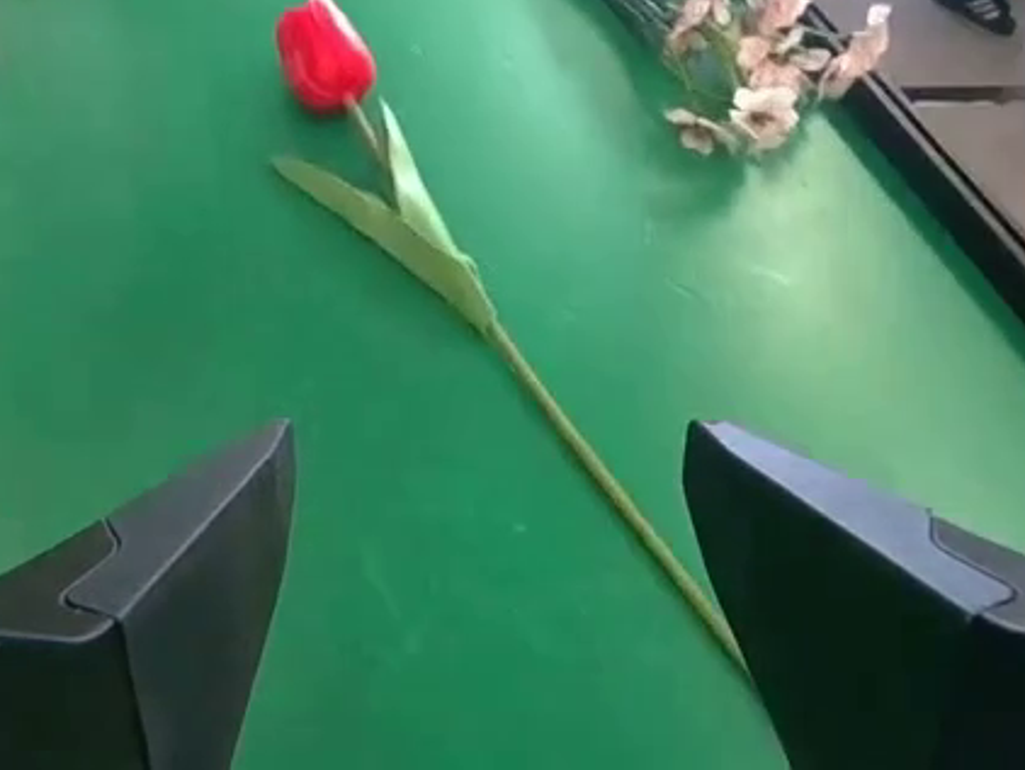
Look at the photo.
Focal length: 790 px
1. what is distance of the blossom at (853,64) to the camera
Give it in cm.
38.4 cm
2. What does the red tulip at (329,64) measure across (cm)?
3.2 cm
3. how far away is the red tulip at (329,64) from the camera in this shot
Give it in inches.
11.9 in
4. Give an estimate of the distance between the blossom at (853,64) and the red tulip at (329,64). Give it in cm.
26.0 cm
